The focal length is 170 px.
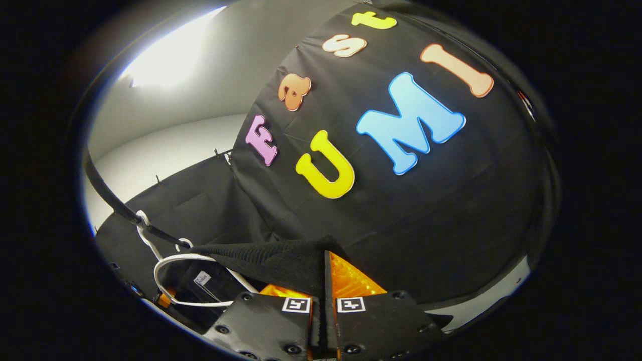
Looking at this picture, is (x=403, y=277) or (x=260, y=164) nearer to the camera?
(x=403, y=277)

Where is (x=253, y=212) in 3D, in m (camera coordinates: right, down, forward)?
(-0.481, 0.225, 1.033)

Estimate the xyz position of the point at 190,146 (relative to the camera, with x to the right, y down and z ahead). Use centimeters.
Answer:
(-173.7, -57.4, 152.6)

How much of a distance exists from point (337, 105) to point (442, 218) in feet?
2.110

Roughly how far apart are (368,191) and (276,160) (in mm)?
559

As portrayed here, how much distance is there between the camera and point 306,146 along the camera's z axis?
0.737 m

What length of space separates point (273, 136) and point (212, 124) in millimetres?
1766

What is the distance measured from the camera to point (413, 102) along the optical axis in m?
0.400

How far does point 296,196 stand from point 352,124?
1.624ft

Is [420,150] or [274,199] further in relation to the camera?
[274,199]

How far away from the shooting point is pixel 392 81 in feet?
1.352

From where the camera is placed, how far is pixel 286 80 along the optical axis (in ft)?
2.336

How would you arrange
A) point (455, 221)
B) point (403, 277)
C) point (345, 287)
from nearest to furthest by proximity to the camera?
point (345, 287)
point (455, 221)
point (403, 277)

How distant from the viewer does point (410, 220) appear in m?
0.522

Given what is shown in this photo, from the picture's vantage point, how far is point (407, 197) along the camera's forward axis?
20.30 inches

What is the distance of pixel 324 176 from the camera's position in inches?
28.03

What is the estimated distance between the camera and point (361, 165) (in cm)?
59.7

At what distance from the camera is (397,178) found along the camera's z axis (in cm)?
52.4

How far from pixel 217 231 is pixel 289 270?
0.993 meters

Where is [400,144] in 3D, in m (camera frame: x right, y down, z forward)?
(0.267, -0.155, 0.484)

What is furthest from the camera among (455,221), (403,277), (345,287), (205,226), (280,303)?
(205,226)

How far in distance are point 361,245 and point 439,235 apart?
34.5 centimetres
